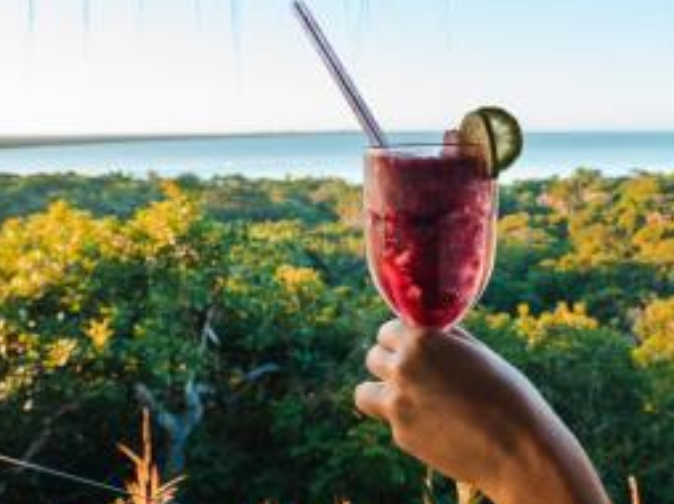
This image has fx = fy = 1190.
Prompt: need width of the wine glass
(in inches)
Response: 2.8 inches

